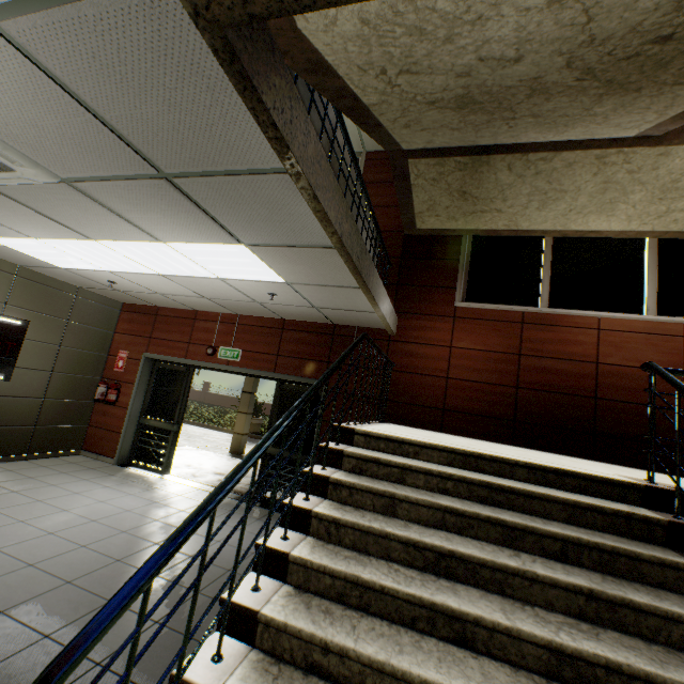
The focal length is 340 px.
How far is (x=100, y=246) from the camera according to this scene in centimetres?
407

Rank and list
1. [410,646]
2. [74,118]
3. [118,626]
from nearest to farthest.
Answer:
[410,646] < [74,118] < [118,626]

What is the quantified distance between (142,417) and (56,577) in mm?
4247

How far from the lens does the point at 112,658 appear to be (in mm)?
1047

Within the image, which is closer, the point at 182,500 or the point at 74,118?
the point at 74,118

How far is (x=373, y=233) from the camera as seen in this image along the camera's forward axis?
183 inches

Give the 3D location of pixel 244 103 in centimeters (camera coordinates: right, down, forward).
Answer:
(-44, -107, 153)

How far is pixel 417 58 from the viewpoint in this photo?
1.75m

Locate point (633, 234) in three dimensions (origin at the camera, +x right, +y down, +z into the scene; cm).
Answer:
(427, -158, 502)

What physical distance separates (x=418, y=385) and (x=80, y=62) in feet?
16.5

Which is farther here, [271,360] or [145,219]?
[271,360]

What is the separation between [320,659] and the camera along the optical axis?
1627 millimetres

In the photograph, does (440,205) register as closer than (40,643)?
No

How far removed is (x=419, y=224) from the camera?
5.73 metres

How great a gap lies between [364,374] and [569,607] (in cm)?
411

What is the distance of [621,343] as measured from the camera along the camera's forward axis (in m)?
4.86

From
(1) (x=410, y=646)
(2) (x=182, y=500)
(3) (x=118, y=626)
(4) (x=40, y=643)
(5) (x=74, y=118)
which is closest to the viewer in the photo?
(1) (x=410, y=646)

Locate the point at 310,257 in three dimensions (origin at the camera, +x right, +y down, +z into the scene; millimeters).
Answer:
(-307, -827, 3330)

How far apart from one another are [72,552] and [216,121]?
14.2ft

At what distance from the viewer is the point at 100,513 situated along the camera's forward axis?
4531mm

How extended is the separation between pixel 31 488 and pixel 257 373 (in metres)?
3.57

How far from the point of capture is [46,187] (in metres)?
2.83

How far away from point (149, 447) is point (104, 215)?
531 cm
